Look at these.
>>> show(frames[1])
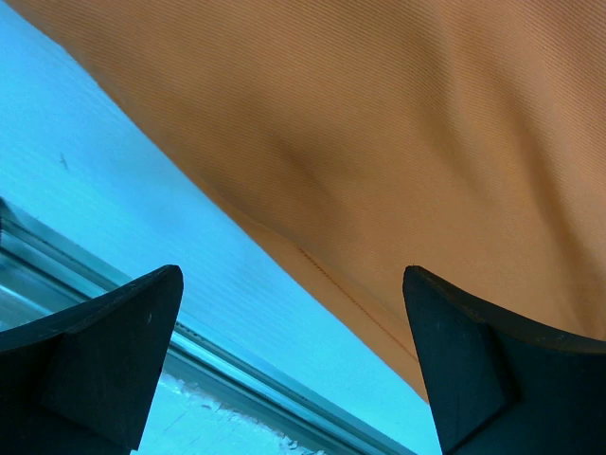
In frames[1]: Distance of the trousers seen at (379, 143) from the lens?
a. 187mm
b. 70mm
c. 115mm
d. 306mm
a.
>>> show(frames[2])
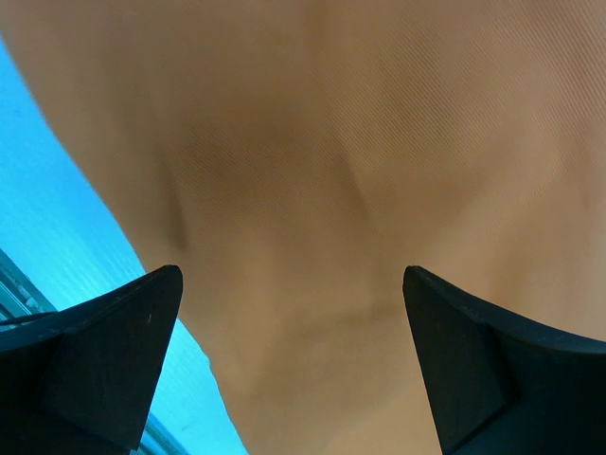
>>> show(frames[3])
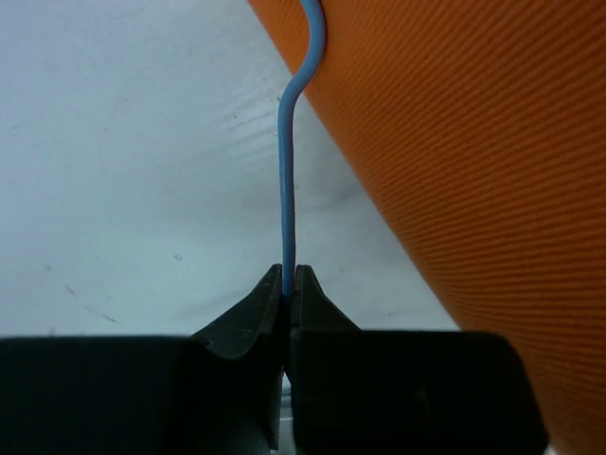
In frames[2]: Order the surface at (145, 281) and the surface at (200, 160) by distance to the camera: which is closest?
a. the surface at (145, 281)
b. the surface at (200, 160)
a.
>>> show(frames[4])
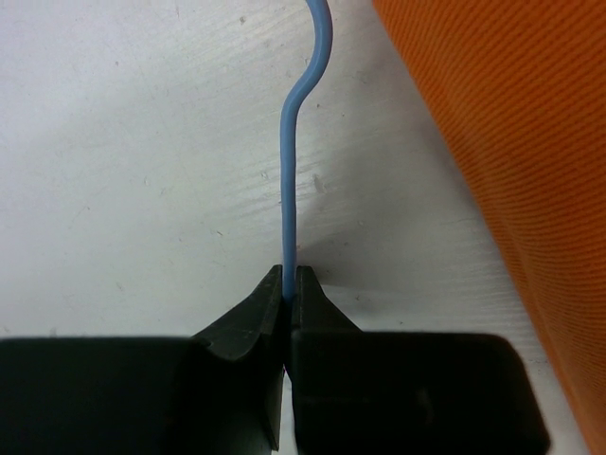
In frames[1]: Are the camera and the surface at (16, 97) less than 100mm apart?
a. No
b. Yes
a.
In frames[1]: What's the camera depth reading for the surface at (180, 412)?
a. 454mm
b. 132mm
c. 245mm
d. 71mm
c.
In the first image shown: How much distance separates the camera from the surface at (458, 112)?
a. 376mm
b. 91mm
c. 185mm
c.
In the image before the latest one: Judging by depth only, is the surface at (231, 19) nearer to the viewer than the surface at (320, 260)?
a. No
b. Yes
b.
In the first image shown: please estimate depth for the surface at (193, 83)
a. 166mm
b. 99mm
a.
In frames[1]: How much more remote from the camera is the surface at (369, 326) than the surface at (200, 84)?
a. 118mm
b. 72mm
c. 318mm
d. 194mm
b.
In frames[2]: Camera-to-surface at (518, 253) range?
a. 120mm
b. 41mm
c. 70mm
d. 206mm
d.
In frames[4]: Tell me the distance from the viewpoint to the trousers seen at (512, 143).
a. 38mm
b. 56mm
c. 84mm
c.
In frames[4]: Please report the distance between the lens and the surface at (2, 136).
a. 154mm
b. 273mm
a.
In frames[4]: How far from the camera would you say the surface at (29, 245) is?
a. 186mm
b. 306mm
a.
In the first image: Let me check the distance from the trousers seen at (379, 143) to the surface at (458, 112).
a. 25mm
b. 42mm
b.
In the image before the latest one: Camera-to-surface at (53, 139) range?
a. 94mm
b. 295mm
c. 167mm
c.
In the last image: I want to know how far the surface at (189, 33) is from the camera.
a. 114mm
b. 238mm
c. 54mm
a.
